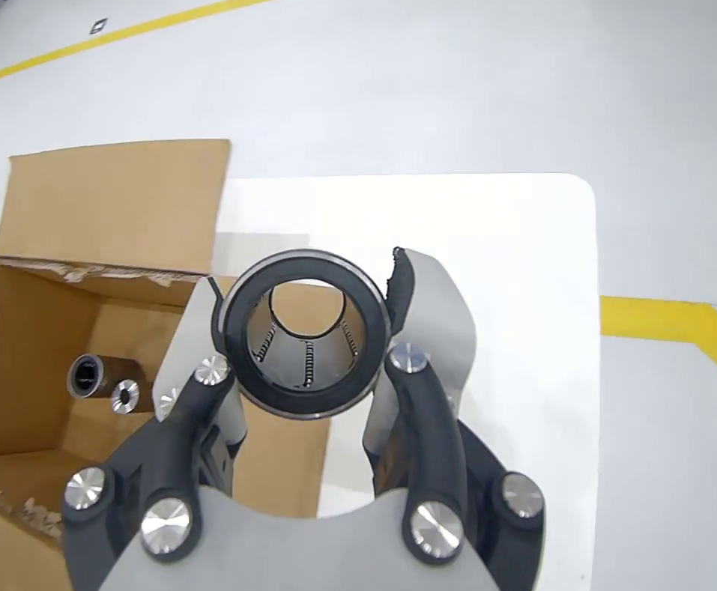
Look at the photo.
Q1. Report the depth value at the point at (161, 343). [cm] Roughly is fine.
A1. 45 cm

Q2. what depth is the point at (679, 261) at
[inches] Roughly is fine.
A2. 37 in

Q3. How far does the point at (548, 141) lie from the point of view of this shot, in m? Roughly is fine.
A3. 1.12 m

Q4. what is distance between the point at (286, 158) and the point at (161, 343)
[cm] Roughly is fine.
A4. 104 cm

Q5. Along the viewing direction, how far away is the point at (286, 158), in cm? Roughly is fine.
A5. 131 cm

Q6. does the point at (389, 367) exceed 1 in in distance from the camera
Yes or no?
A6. yes

